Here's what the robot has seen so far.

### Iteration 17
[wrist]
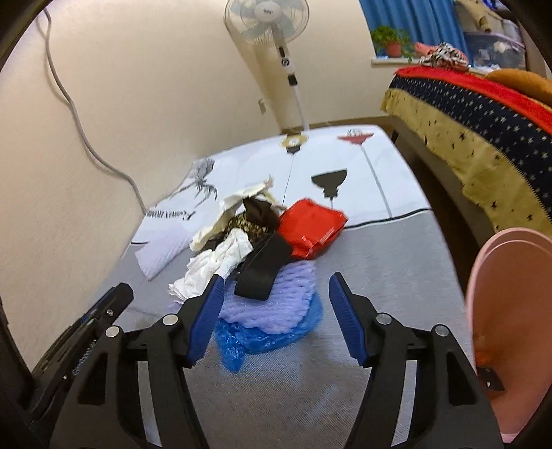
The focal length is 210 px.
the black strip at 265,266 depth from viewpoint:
6.6 inches
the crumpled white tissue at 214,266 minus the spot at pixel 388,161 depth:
-4.3 inches
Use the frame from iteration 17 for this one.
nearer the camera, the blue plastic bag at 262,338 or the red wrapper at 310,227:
The blue plastic bag
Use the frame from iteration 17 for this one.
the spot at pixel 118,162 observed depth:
12.2 inches

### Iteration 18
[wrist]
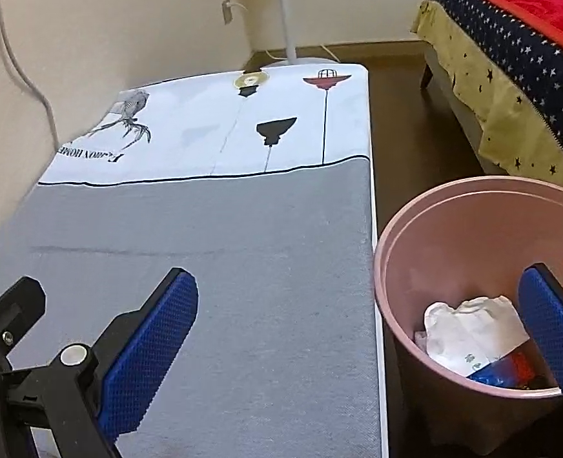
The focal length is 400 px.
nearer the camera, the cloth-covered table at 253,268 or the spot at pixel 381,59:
The cloth-covered table at 253,268
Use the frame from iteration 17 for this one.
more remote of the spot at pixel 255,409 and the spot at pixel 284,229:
The spot at pixel 284,229
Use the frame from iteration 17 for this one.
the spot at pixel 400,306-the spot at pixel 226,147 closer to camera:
The spot at pixel 400,306
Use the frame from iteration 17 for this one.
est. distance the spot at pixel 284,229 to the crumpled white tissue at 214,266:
3.2 inches
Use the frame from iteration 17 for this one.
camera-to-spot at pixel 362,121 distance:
49.7 inches
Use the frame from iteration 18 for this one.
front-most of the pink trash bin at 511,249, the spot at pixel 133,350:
The spot at pixel 133,350
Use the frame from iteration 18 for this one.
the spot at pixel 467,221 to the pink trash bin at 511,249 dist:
2.6 inches
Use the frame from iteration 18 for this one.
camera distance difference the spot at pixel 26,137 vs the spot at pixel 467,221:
3.9 inches
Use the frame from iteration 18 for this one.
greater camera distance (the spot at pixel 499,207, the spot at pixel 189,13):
The spot at pixel 189,13
